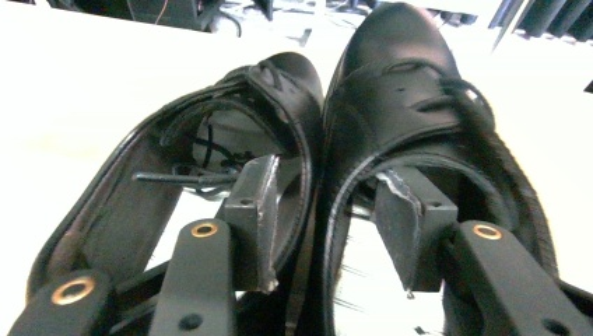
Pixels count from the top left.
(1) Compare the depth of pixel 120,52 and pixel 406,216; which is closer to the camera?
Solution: pixel 406,216
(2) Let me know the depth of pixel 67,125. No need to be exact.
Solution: 25 cm
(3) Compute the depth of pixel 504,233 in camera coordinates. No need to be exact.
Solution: 7 cm
